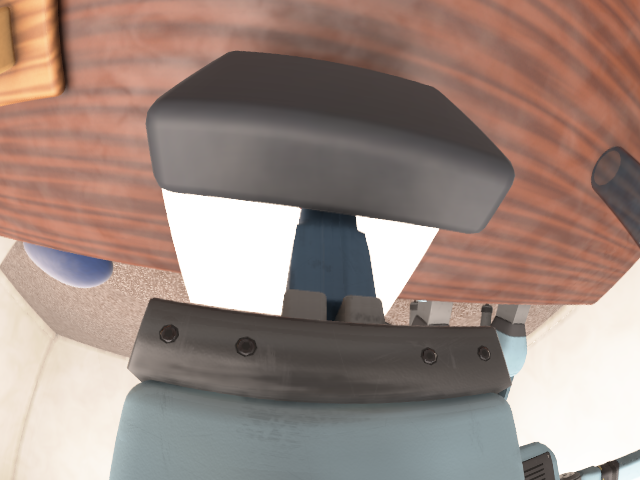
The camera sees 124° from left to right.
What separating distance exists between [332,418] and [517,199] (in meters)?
0.304

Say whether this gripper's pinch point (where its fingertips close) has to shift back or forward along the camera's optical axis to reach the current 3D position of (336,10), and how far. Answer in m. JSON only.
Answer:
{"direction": "forward", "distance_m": 0.023}

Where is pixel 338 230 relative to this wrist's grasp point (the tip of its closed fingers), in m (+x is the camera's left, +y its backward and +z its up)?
(-0.006, 0.029, -0.003)

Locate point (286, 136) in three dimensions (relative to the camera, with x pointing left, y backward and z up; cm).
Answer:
(0.9, -7.9, 2.9)

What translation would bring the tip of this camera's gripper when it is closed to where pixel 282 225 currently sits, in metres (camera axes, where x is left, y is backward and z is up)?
(0.037, -0.156, 0.008)

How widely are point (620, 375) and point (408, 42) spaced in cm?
249.4

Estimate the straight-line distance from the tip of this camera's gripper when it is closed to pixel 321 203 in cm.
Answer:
3.6

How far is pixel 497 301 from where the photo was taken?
1.311ft

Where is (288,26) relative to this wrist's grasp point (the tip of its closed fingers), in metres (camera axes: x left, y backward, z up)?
(0.022, -0.031, 0.137)

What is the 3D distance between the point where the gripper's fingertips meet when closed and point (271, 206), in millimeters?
148

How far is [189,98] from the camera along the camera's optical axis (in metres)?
0.075

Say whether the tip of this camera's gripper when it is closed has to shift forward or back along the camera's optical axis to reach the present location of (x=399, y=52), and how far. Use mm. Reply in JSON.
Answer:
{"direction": "forward", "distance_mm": 43}

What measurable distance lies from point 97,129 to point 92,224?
0.455 ft

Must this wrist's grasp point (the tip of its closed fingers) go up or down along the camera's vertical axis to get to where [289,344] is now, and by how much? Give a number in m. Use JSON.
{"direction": "down", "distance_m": 0.030}

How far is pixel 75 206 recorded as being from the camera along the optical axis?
26.7cm

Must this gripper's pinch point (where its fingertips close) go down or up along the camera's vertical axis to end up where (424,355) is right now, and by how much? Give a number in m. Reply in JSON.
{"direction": "down", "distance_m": 0.034}

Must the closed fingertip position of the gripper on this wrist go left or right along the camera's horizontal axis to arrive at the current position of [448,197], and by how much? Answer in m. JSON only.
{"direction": "right", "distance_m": 0.043}

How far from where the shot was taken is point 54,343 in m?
2.414

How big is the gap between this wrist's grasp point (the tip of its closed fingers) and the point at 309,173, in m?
0.046

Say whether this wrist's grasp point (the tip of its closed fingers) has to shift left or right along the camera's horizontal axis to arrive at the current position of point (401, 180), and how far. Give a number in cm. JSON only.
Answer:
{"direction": "right", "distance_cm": 2.5}
